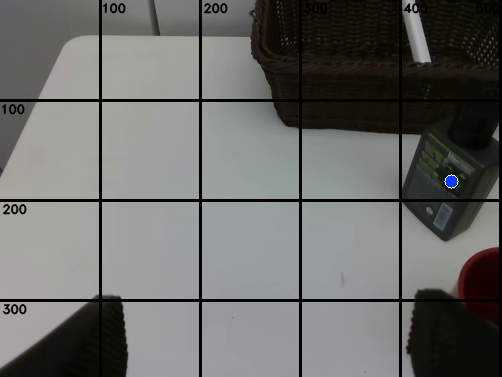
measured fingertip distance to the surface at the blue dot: 33.1 cm
